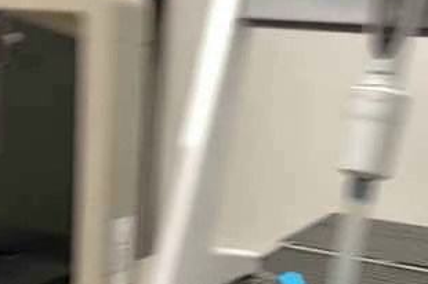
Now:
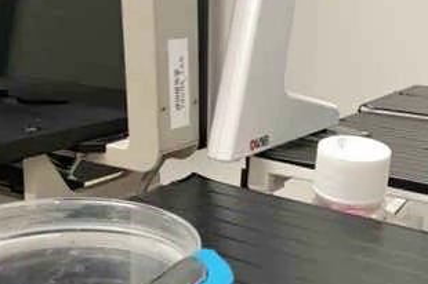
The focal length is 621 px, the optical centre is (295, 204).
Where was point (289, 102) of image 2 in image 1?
[214, 259]
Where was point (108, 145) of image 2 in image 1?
out of view
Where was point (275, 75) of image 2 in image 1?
[203, 240]
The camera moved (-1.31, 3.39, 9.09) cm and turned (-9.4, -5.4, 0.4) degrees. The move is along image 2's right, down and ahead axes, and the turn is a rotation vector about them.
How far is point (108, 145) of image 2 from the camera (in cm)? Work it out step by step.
Same point in image 1: out of view, so can't triangulate
Depth ≈ 40.5 cm
